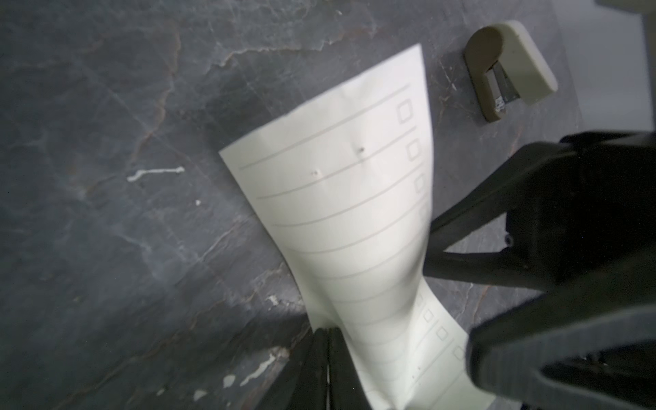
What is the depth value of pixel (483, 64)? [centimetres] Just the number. 17.6
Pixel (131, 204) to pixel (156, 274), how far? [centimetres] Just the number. 2.2
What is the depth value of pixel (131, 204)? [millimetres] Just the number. 70
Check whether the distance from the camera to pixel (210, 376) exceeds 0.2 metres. No.
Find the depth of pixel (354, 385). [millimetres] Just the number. 64
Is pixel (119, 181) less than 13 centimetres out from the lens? Yes.
